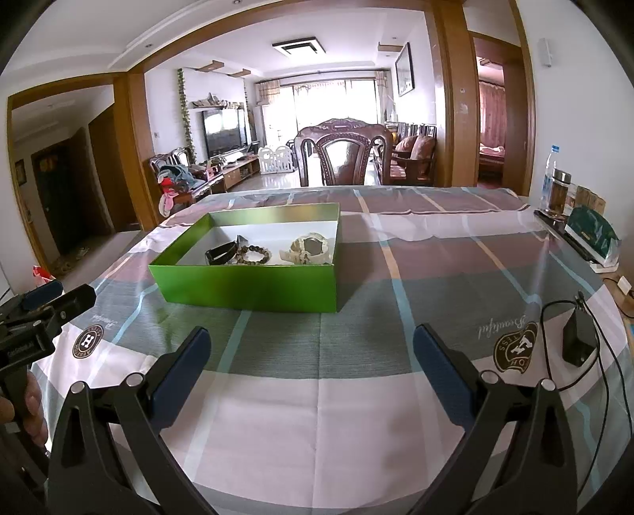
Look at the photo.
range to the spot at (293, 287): 0.29 m.
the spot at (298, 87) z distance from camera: 4.91 m.
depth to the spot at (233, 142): 4.70 m.
